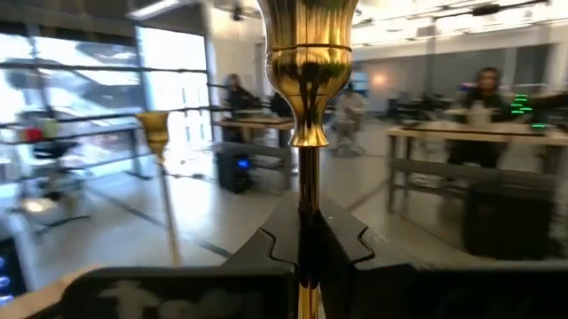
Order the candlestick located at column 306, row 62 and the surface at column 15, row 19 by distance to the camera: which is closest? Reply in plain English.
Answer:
It's the candlestick located at column 306, row 62.
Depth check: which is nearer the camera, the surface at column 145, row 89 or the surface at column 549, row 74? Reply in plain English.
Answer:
The surface at column 549, row 74, I think.
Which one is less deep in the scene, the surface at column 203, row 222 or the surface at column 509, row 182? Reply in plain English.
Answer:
The closer one is the surface at column 509, row 182.
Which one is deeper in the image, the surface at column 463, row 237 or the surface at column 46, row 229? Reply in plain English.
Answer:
The surface at column 46, row 229 is further.
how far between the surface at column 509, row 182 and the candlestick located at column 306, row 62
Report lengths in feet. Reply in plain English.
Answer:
It comes to 8.3 ft.
